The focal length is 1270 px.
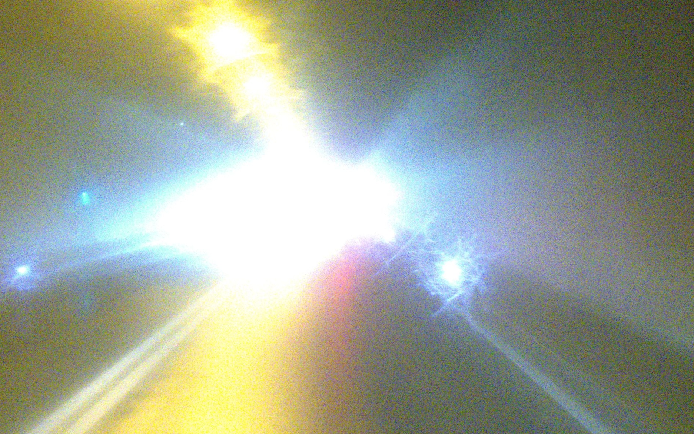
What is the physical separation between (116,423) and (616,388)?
11.1 ft

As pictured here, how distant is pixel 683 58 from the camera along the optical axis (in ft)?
42.7

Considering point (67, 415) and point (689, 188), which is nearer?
point (67, 415)

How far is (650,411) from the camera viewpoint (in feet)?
27.9

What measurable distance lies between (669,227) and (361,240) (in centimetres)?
2422

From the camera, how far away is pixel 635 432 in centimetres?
810

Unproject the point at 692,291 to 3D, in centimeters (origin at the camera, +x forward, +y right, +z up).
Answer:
(1214, 330, -71)

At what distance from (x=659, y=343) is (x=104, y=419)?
527 cm

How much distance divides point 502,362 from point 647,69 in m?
4.01

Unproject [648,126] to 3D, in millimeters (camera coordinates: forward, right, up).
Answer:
(14097, 3349, 1003)

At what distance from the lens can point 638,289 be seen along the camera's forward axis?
1383 cm

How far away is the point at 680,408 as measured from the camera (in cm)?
842

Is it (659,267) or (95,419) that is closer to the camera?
(95,419)

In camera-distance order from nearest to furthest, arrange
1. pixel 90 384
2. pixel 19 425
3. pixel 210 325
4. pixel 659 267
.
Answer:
pixel 19 425
pixel 90 384
pixel 659 267
pixel 210 325

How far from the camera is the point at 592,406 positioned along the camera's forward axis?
9.15 meters

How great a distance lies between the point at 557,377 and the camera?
10161 mm

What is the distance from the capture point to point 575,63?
17743 millimetres

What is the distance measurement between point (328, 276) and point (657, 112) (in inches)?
943

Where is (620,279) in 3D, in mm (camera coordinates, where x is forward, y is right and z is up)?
(14965, 3226, -731)

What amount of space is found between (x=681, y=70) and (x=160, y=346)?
595cm

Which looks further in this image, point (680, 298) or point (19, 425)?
point (680, 298)

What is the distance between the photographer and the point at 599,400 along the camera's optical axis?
30.3ft

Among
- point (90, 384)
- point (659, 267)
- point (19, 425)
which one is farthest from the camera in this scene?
point (659, 267)
